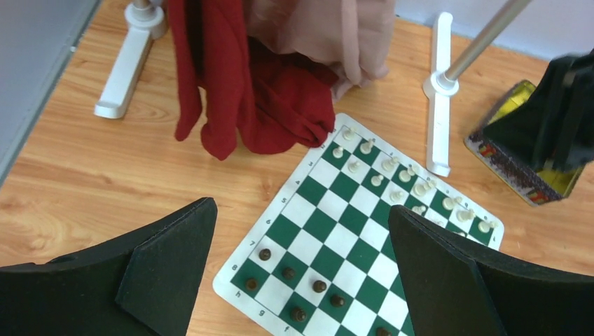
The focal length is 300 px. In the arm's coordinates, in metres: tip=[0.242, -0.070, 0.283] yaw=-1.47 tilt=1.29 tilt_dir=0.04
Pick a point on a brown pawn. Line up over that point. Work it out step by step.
Brown pawn: pixel (265, 253)
Spot straight below the gripper: (261, 267)
Error right in the picture ~ 0.002 m
Error up in the picture ~ 0.015 m
Picture right, in the arm's axes = (cos(yaw), sin(yaw)) = (cos(-1.47), sin(-1.47)) = (0.101, -0.995)
Picture up, in the arm's axes = (-sin(yaw), cos(yaw)) = (0.995, 0.101)
Move = error right * picture right + error up * picture up = 0.002 * (0.101, -0.995) + 0.015 * (0.995, 0.101) = (0.015, 0.000) m
New position = tip + move = (0.242, -0.070) + (0.015, 0.000) = (0.257, -0.070) m
Distance to move = sqrt(0.015**2 + 0.000**2) = 0.015 m
Lined up before moving (within 0.02 m)? 0.015 < 0.02, so yes
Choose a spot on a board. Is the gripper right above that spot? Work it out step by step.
Board: pixel (318, 234)
Spot straight below the gripper: (261, 267)
Error right in the picture ~ 0.076 m
Error up in the picture ~ 0.048 m
Picture right, in the arm's axes = (cos(yaw), sin(yaw)) = (cos(-1.47), sin(-1.47)) = (0.101, -0.995)
Picture up, in the arm's axes = (-sin(yaw), cos(yaw)) = (0.995, 0.101)
Move = error right * picture right + error up * picture up = 0.076 * (0.101, -0.995) + 0.048 * (0.995, 0.101) = (0.055, -0.071) m
New position = tip + move = (0.242, -0.070) + (0.055, -0.071) = (0.297, -0.141) m
Distance to move = sqrt(0.055**2 + (-0.071)**2) = 0.090 m
Lined up (within 0.02 m)? 0.090 >= 0.02, so no
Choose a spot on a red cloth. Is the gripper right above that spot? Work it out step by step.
Red cloth: pixel (269, 96)
Spot straight below the gripper: (261, 267)
Error right in the picture ~ -0.008 m (as if seen from straight overhead; perspective puts the point's pixel right of the landing spot)
Error up in the picture ~ 0.235 m
Picture right, in the arm's axes = (cos(yaw), sin(yaw)) = (cos(-1.47), sin(-1.47)) = (0.101, -0.995)
Picture up, in the arm's axes = (-sin(yaw), cos(yaw)) = (0.995, 0.101)
Move = error right * picture right + error up * picture up = -0.008 * (0.101, -0.995) + 0.235 * (0.995, 0.101) = (0.233, 0.032) m
New position = tip + move = (0.242, -0.070) + (0.233, 0.032) = (0.475, -0.038) m
Distance to move = sqrt(0.233**2 + 0.032**2) = 0.235 m
Lined up (within 0.02 m)? 0.235 >= 0.02, so no
